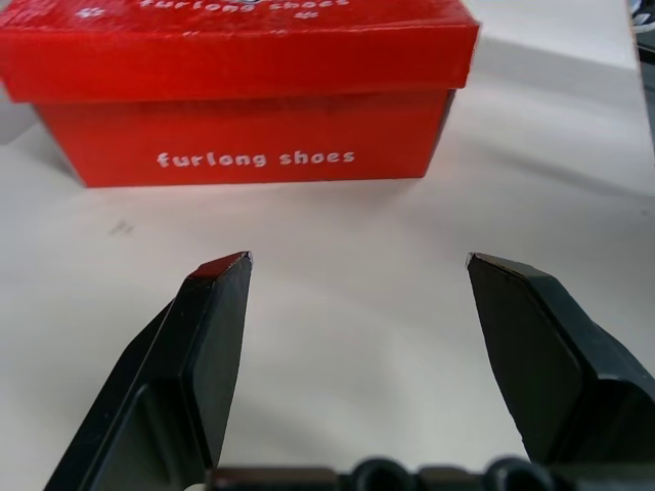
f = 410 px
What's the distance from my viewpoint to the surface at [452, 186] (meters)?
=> about 0.228 meters
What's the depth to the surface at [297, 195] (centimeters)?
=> about 21.6 centimeters
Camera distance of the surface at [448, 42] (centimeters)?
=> about 16.7 centimeters
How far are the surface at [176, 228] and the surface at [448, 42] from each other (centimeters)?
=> about 15.0 centimeters
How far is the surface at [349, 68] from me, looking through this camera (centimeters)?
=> about 17.2 centimeters
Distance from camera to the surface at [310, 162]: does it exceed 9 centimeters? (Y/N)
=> Y
